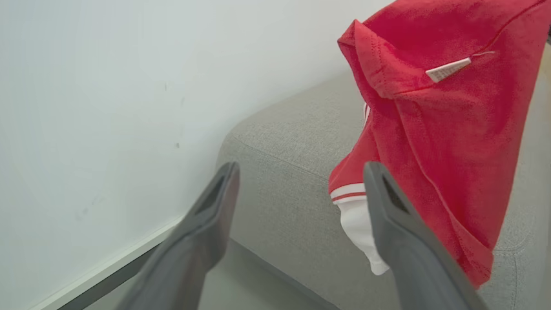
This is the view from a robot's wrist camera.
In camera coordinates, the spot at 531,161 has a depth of 19.4 in.
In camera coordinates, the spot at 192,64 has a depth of 25.0 in.
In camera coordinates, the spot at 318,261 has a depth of 19.3 in.
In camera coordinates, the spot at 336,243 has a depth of 18.1 in.
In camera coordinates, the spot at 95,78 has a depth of 20.2 in.
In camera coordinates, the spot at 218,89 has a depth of 27.9 in.
